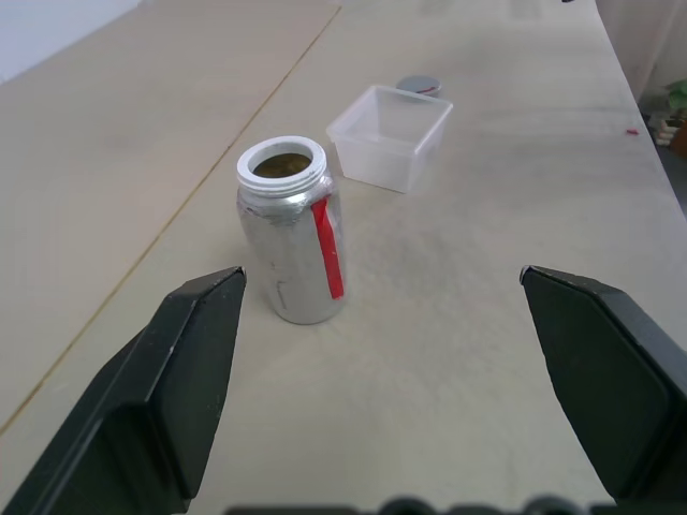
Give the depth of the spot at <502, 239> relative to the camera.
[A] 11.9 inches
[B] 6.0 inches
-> [A]
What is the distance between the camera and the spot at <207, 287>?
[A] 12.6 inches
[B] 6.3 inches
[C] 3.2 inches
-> [C]
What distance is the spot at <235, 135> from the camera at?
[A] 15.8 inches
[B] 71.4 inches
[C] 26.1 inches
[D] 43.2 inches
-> [A]
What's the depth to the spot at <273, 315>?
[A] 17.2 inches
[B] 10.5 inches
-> [B]
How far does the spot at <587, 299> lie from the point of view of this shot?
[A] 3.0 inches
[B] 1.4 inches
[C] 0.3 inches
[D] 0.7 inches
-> [A]
